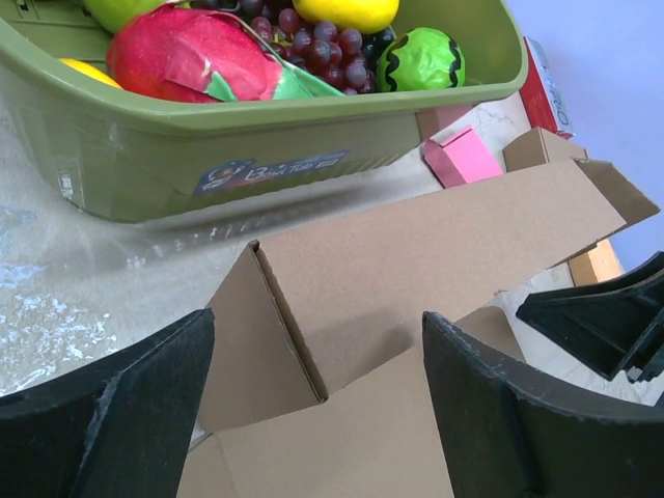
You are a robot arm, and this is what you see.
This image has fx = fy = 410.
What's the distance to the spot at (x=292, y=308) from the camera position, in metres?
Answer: 0.137 m
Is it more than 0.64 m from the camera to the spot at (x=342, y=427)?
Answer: no
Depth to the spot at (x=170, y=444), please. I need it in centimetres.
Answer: 10.8 cm
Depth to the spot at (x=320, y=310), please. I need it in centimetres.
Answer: 14.2 cm
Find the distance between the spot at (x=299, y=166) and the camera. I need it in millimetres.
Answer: 290 mm
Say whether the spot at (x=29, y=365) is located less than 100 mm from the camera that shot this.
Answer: no
